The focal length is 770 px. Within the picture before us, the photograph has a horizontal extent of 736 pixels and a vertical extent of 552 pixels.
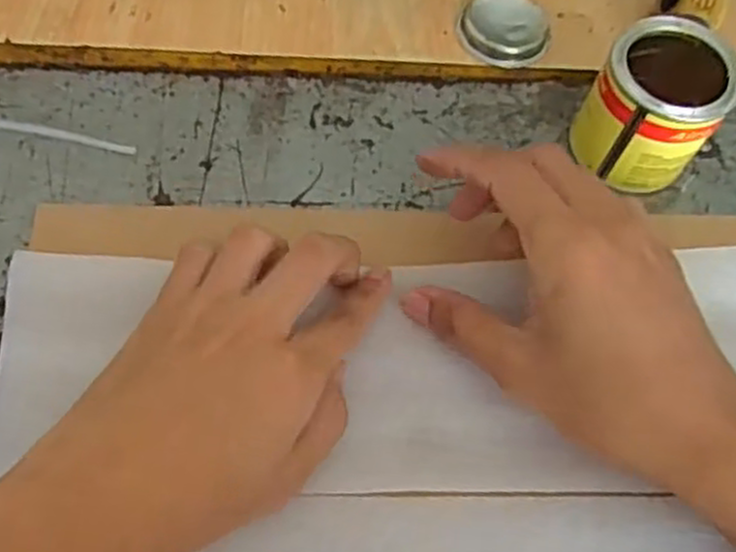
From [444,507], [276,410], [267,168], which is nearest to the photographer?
[276,410]

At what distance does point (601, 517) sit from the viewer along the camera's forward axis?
291 millimetres

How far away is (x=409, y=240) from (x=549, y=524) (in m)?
0.134

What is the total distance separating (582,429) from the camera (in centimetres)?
27.9

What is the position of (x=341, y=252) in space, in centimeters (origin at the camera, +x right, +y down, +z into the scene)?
(-1.1, -0.9, 29.6)

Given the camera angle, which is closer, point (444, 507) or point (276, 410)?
point (276, 410)

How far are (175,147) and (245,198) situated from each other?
45 millimetres

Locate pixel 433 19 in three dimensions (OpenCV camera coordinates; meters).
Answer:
(0.033, -0.135, 0.414)

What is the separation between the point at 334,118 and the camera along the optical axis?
1.264 ft

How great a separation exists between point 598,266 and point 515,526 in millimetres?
102

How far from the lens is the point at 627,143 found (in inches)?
13.99

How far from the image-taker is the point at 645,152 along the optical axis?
0.355 meters

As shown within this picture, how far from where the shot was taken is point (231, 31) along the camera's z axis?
0.396 metres

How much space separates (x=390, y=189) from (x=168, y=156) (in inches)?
4.25

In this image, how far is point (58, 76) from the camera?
383 millimetres

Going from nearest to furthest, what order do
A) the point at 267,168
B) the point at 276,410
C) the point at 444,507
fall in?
1. the point at 276,410
2. the point at 444,507
3. the point at 267,168

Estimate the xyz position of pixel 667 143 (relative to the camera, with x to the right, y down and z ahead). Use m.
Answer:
(0.130, -0.057, 0.348)

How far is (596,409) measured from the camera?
275mm

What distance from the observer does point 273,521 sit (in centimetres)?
28.0

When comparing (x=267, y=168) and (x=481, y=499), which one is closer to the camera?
(x=481, y=499)

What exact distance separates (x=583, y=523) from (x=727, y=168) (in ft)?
0.664

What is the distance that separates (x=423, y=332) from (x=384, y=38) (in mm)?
168
